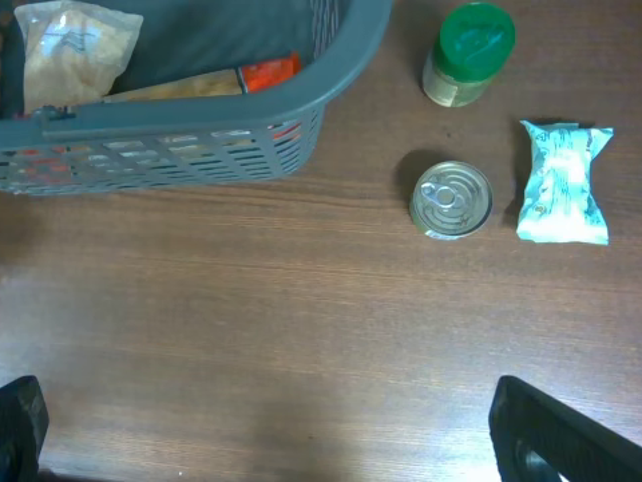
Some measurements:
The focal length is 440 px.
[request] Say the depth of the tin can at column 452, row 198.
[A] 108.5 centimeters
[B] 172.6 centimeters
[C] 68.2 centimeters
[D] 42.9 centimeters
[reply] [D] 42.9 centimeters
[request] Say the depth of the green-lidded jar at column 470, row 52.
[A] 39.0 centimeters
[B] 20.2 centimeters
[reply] [A] 39.0 centimeters
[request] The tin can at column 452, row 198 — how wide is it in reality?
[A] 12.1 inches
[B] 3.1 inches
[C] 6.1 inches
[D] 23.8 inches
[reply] [B] 3.1 inches
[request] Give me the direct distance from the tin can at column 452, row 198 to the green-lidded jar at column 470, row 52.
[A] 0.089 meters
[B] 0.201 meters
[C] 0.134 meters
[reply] [C] 0.134 meters
